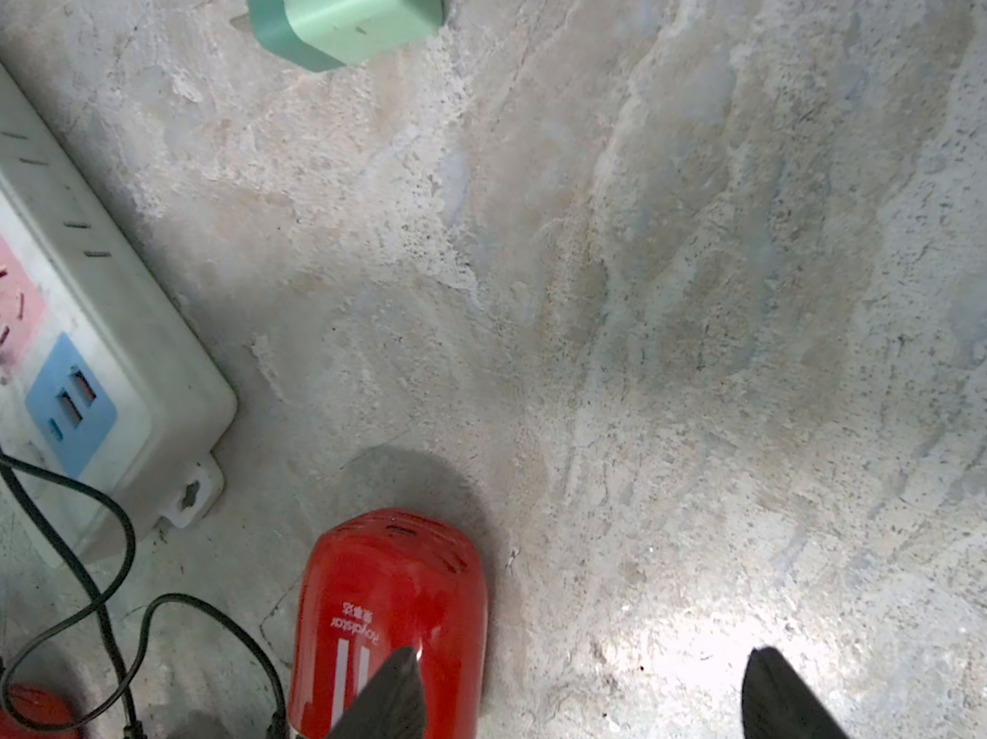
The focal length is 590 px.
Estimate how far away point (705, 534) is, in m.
0.16
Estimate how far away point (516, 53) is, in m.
0.16
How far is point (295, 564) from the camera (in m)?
0.20
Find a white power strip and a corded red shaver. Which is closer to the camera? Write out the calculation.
White power strip: pixel (109, 389), depth ≈ 18.1 cm
Corded red shaver: pixel (394, 578), depth ≈ 15.5 cm
Comparison: 15.5 < 18.1
Answer: corded red shaver
